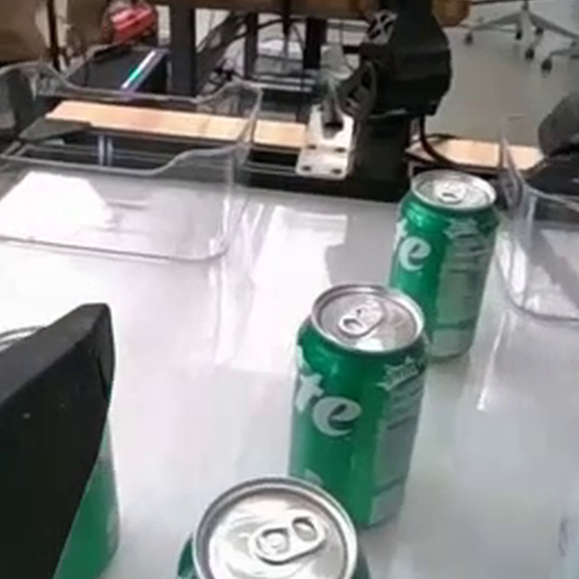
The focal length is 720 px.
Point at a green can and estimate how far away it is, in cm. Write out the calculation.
Position in the image: (357, 395)
Edge pixels: (292, 400), (419, 409)
Span in pixels = √((419 - 292)² + (409 - 400)²) = 127 px
True span ≈ 6.2 cm
Depth = focal length × true span / span in pixels = 720 × 6.2 / 127 = 35.1 cm
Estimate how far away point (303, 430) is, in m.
0.363
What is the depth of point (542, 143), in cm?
40.6
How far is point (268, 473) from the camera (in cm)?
43.0
